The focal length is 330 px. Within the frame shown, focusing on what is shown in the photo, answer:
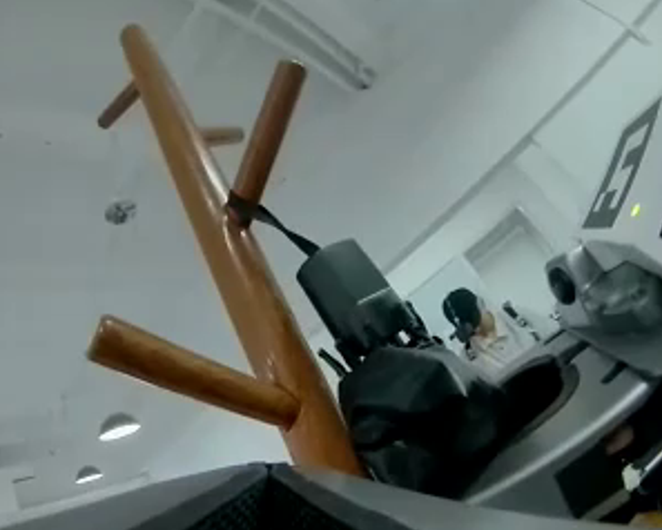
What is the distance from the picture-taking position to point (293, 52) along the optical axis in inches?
84.29

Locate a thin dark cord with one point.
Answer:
[264,217]

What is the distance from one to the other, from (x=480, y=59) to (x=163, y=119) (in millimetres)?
2832

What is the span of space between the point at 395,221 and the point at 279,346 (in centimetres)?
264.6

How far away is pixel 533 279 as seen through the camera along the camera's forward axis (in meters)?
4.373

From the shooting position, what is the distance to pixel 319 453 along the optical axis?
13.4 cm

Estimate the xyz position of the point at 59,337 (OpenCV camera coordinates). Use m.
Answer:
(-3.126, 0.803, 3.063)

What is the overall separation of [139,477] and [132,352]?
8710 mm

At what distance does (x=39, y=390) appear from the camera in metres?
3.295

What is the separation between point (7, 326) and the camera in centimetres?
248.3

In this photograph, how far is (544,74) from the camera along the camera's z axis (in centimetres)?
208.8

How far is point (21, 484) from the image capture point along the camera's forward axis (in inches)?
143.70

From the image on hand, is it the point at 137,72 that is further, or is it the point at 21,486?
the point at 21,486

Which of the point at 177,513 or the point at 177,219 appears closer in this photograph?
the point at 177,513

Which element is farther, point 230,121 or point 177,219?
point 177,219

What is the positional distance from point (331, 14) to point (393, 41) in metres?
0.749

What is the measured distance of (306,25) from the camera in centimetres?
203.8

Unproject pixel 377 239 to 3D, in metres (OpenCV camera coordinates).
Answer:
(0.383, -0.210, 2.794)
